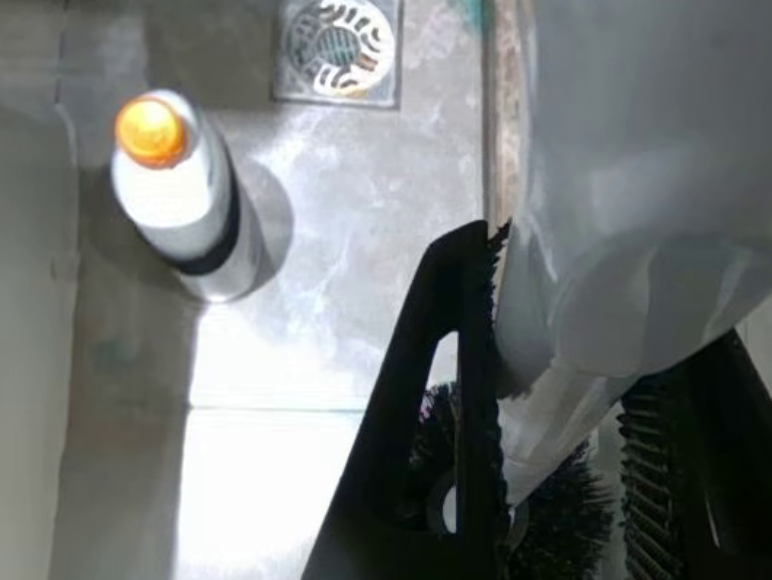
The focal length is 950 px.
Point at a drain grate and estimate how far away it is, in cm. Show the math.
Position in the image: (335, 41)
Endpoints: (277, 39), (399, 47)
Apparent span = √((399 − 277)² + (47 − 39)²) = 122 px
Actual span ≈ 9.7 cm
Distance = focal length × actual span ÷ apparent span = 950 × 9.7 ÷ 122 = 75.5 cm
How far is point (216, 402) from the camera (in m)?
0.712
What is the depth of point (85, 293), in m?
0.712
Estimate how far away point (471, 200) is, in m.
0.752
